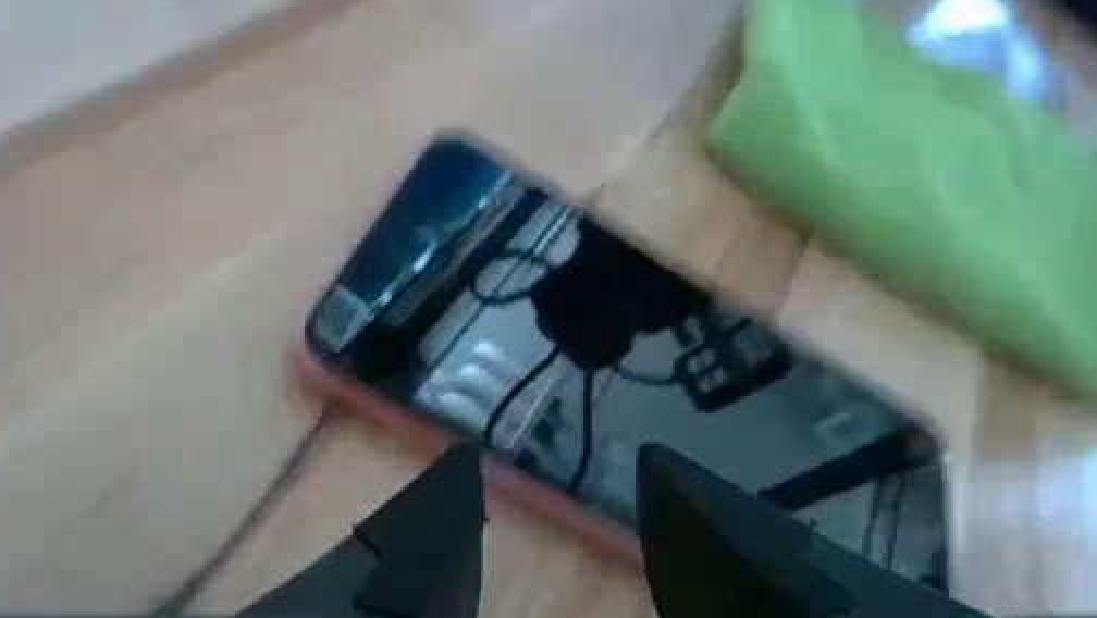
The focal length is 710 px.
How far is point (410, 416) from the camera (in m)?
0.129
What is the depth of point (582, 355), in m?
0.151
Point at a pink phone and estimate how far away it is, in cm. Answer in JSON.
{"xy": [512, 338], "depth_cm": 14.7}
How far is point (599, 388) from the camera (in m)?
0.149
